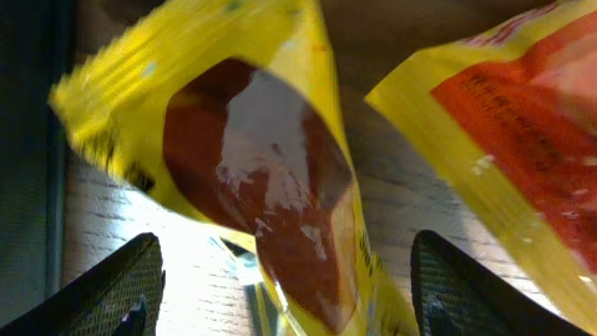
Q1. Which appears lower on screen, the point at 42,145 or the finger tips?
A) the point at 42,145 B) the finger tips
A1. B

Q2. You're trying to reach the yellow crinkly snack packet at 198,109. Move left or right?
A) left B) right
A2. A

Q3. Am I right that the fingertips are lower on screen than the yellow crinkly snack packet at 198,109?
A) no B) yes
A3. B

